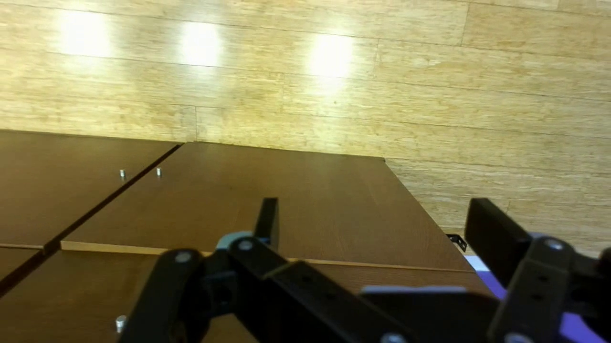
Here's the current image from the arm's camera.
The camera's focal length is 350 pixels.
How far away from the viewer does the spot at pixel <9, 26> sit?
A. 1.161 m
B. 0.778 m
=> A. 1.161 m
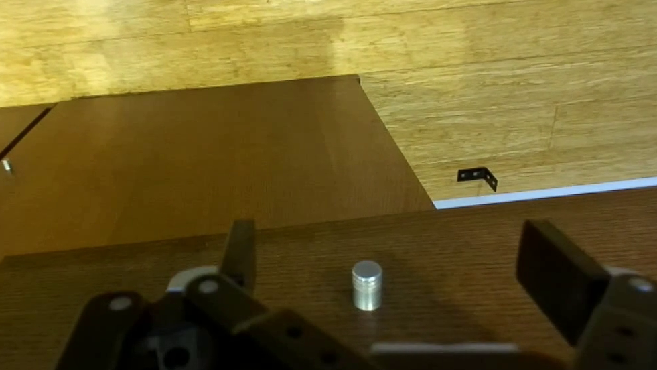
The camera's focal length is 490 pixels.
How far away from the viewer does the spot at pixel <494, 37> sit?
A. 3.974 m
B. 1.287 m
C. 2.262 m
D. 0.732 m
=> B. 1.287 m
